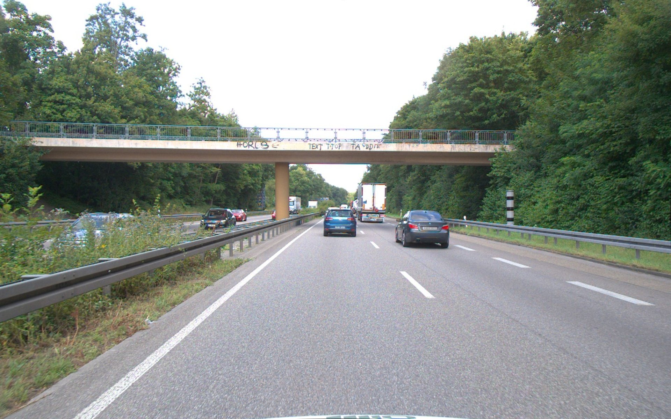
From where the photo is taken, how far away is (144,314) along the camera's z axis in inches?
298

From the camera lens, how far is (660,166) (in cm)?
1942

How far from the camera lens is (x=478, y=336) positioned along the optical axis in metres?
6.86

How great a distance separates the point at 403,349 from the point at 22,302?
12.5 feet

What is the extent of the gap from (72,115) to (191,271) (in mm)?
38609

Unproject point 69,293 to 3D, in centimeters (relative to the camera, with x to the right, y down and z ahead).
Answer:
(-292, 90, 606)

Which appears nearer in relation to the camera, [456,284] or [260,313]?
[260,313]

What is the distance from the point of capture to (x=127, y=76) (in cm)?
5215

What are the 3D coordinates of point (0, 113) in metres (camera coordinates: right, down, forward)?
(-16.00, -4.14, 26.54)

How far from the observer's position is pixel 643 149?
20.9m

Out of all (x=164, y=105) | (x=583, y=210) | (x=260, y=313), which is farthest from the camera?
(x=164, y=105)

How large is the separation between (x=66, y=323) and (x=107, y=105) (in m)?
44.4

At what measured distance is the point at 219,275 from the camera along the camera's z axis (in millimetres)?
11992

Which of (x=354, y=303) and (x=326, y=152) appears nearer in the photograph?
(x=354, y=303)

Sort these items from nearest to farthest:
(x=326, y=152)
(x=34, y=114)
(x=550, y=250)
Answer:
(x=550, y=250)
(x=326, y=152)
(x=34, y=114)

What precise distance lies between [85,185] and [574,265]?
4190 centimetres

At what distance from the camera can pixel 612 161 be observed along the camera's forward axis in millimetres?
23246

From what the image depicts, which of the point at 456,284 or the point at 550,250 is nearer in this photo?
the point at 456,284

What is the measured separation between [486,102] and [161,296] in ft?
141

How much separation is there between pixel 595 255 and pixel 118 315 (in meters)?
15.6

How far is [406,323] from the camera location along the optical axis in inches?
299

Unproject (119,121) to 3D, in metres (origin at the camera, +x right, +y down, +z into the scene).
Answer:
(-18.83, -6.83, 47.94)

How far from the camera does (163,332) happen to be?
669cm
